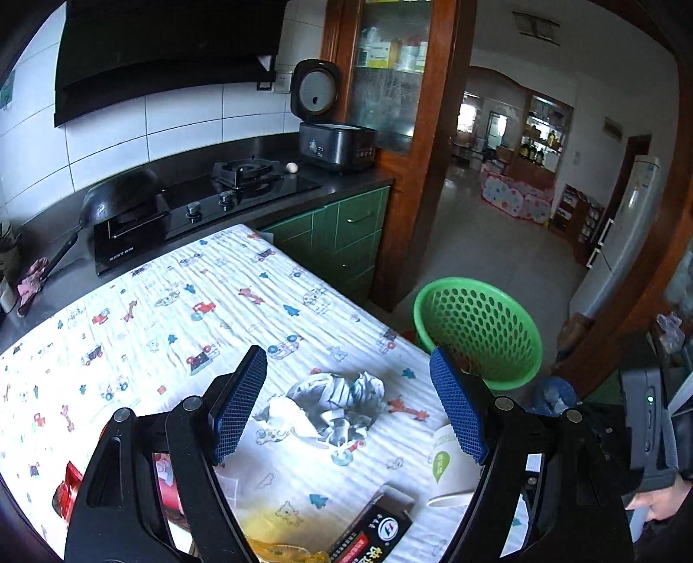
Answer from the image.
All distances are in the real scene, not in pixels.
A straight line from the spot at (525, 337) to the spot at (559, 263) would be 288.5 cm long.
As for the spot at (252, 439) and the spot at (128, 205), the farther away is the spot at (128, 205).
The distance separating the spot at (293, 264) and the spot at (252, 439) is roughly 32.3 cm.
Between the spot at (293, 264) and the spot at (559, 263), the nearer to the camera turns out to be the spot at (293, 264).
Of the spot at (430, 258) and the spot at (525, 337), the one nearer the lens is the spot at (525, 337).
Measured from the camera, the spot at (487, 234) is 262.7 cm away.
